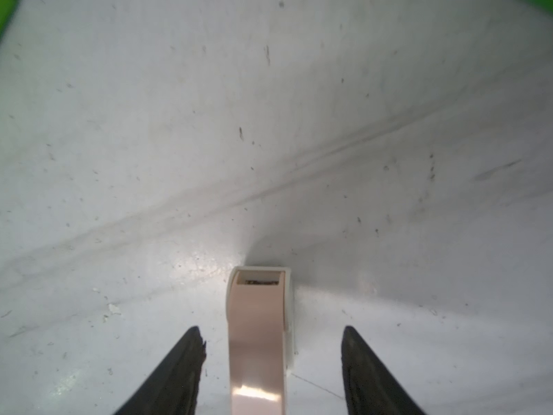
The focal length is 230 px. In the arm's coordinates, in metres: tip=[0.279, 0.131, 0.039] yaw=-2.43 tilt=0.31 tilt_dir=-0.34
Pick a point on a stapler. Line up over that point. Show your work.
Stapler: at (257, 323)
Where the gripper would land: (273, 339)
Offset right in the picture ≈ -0.006 m
Offset up in the picture ≈ 0.007 m
Picture right, in the arm's axes = (cos(yaw), sin(yaw)) = (cos(-2.43), sin(-2.43)) = (-0.757, -0.653)
Picture up, in the arm's axes = (-sin(yaw), cos(yaw)) = (0.653, -0.757)
Move = offset right · picture right + offset up · picture up = -0.006 · (-0.757, -0.653) + 0.007 · (0.653, -0.757) = (0.009, -0.001) m
Target = tip + move = (0.279, 0.131) + (0.009, -0.001) = (0.288, 0.130) m
Distance to move = √(0.009² + (-0.001)²) = 0.009 m
Lined up before moving (within 0.02 m)? 0.009 < 0.02, so yes
